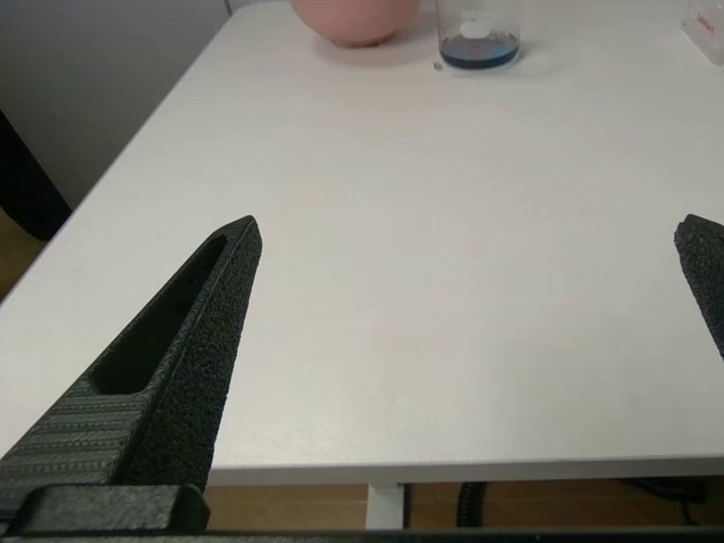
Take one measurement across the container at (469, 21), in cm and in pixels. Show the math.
Physical size ≈ 7.1 cm
Edges: (437, 14), (519, 14)
Size in pixels = 519 − 437 = 82 px
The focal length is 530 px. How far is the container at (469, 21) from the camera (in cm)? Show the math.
Depth = focal length × physical size / size in pixels = 530 × 7.1 / 82 = 45.9 cm
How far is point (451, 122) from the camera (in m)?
0.410
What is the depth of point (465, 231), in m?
0.321
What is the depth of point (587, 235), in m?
0.311
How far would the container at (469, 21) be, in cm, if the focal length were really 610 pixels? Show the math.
Depth = focal length × physical size / size in pixels = 610 × 7.1 / 82 = 52.8 cm
